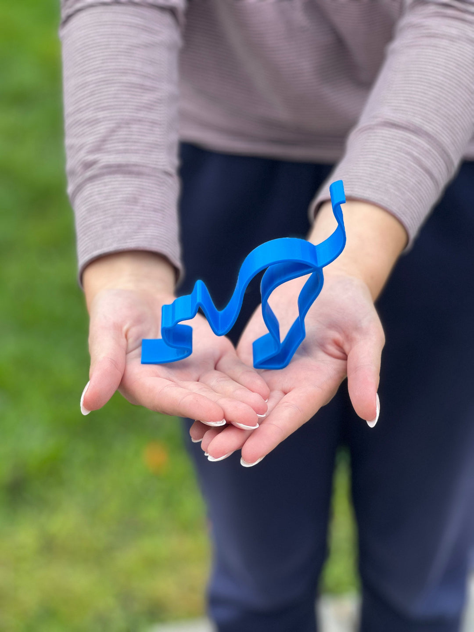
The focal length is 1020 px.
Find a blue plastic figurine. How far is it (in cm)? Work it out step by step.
Pixel: (276, 273)
Opposite edges: (141, 362), (344, 237)
Apparent span = sqrt((344 - 141)^2 + (362 - 237)^2) = 238 px
Real span: about 15.0 cm
Depth = focal length * real span / apparent span = 1020 * 15.0 / 238 = 64.3 cm
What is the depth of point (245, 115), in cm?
74.7
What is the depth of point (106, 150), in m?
0.667
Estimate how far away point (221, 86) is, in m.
0.743
